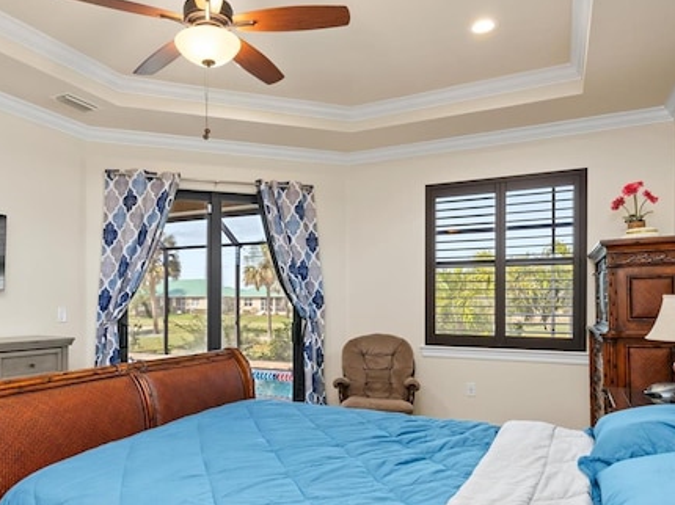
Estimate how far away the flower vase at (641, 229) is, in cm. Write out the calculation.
Edge pixels: (625, 232), (657, 229)
True span ≈ 21.3 cm
Apparent span = √((657 - 625)² + (232 - 229)²) = 32 px
Focal length ≈ 540 px
Distance = focal length · true span / apparent span = 540 · 21.3 / 32 = 359.4 cm
